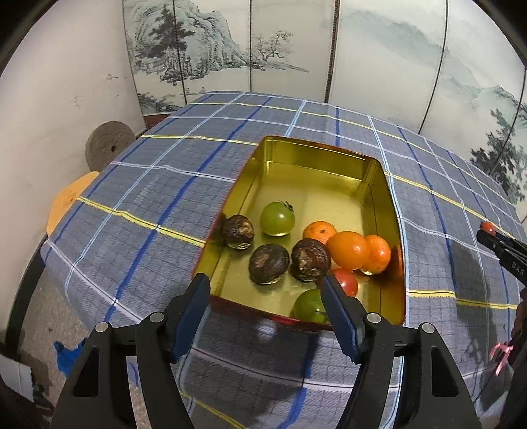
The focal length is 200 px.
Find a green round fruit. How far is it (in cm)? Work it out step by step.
Pixel: (277, 218)
Edge pixels: (277, 201), (277, 236)
Size in the image = 236 - 201 = 35 px
Actual size ≈ 3.6 cm
Depth = focal length * actual size / size in the image = 200 * 3.6 / 35 = 20.6 cm
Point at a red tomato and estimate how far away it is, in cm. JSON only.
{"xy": [346, 279], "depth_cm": 16.5}
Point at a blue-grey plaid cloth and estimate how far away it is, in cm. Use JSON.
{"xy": [125, 249], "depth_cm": 21.0}
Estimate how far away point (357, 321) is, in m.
0.07
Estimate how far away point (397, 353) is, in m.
0.06
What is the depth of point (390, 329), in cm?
6.2
